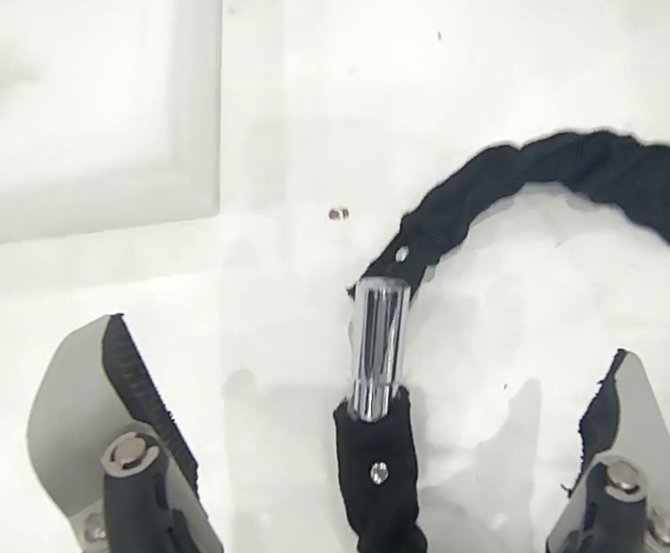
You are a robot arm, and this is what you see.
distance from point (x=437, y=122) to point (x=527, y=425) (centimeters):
14
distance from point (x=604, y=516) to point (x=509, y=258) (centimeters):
14
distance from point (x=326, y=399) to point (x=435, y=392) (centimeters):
5
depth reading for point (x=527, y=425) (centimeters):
17
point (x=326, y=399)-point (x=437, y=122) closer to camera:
point (x=326, y=399)
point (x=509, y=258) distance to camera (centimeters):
19
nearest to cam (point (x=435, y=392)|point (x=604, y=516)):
point (x=604, y=516)
